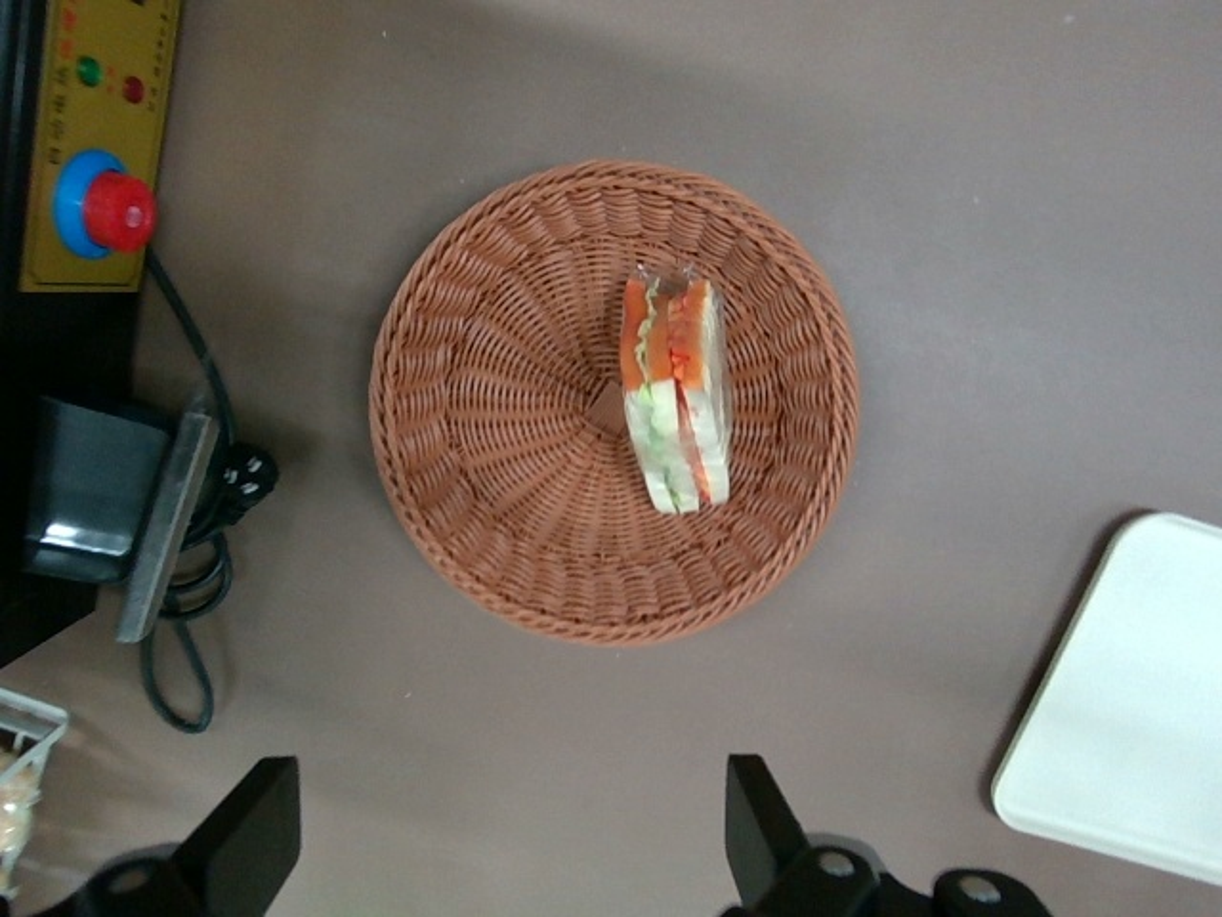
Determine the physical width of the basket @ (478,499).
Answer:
Around 29.2 cm
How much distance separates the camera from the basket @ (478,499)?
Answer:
Around 50.0 cm
